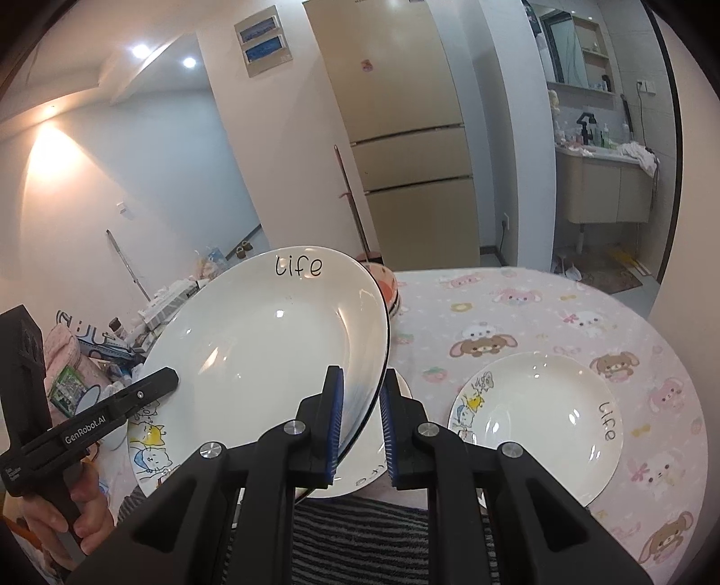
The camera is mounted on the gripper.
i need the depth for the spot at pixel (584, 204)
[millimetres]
About 1070 mm.
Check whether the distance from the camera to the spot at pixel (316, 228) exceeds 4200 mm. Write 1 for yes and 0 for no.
0
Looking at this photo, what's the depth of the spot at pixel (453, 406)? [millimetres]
About 265 mm.
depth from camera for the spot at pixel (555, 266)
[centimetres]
About 149.6 cm.
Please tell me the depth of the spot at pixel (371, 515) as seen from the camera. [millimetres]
About 199 mm.
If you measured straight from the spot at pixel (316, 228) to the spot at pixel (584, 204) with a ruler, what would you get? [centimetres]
About 174.6 cm.
